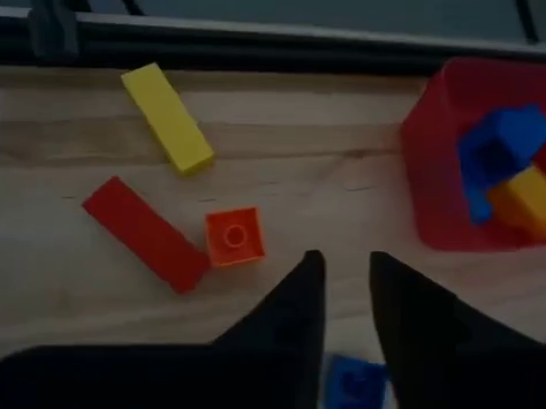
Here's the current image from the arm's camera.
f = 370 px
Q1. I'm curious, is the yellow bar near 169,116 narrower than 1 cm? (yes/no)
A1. no

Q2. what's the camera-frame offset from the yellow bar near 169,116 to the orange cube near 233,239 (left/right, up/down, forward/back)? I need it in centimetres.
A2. right: 4.2, then down: 7.5, then back: 1.2

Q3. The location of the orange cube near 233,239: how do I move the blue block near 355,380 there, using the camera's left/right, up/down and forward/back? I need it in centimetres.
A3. left: 7.3, then up: 8.9, then back: 1.2

